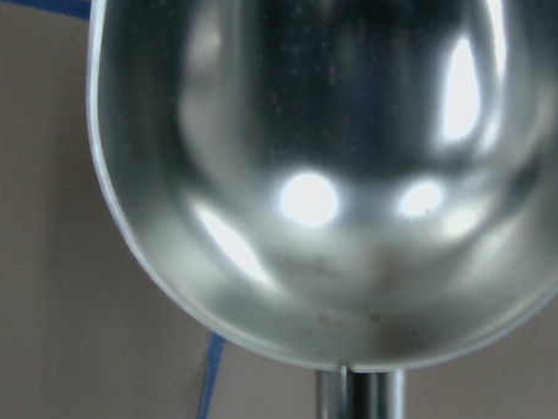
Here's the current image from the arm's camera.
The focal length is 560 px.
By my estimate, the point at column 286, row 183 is 0.131 m from the camera.
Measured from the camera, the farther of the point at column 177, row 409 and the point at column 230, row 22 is the point at column 177, row 409.
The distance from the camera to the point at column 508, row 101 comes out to 0.135 m.
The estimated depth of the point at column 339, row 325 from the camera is 0.118 m.
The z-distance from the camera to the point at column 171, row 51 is 0.135 m.
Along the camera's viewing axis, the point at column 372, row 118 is 0.132 m out.
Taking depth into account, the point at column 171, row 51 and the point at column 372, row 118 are 0.051 m apart.
